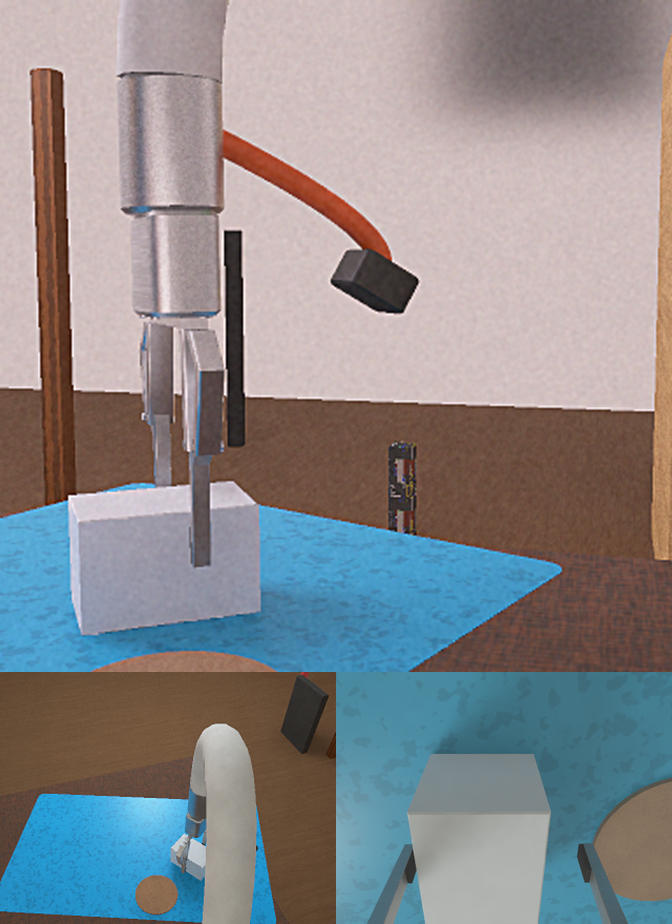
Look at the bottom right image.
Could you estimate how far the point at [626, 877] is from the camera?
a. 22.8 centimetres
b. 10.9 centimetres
a
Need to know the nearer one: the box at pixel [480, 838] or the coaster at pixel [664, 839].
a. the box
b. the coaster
a
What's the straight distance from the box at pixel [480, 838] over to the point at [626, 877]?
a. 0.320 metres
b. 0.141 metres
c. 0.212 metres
b
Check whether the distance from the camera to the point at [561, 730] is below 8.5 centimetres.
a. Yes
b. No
b
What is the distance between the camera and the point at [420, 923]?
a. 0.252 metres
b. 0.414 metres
a
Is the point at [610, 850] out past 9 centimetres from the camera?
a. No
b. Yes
b
